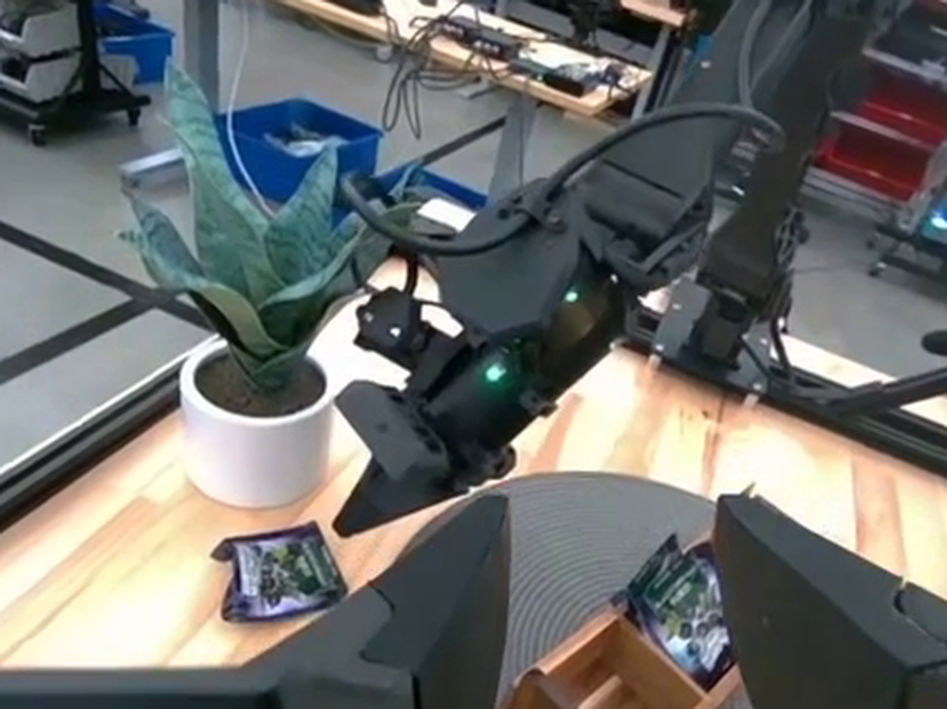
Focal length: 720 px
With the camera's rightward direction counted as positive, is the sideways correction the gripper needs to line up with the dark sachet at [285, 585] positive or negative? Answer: negative
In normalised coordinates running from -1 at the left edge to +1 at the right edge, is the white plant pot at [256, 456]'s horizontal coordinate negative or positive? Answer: negative
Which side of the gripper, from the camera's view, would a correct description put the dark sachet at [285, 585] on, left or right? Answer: left
